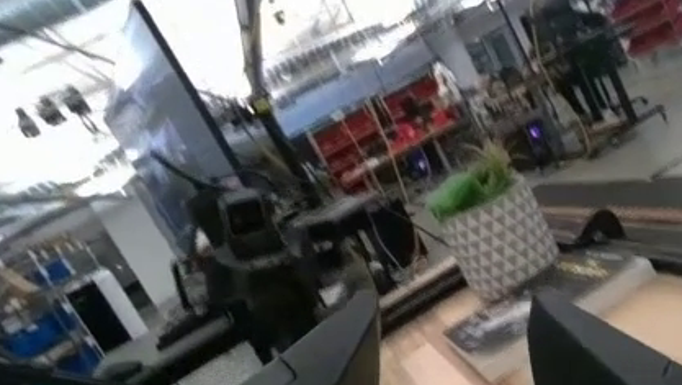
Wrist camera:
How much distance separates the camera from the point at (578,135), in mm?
The point at (578,135) appears at a camera distance of 4418 mm.

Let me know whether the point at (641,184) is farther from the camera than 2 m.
Yes

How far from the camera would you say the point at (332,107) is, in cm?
The distance between the lens and the point at (332,107) is 507.6 cm.

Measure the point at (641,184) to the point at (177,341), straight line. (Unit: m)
The estimated distance from the point at (177,341) to the point at (641,184) is 3.041 m.

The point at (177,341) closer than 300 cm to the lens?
Yes

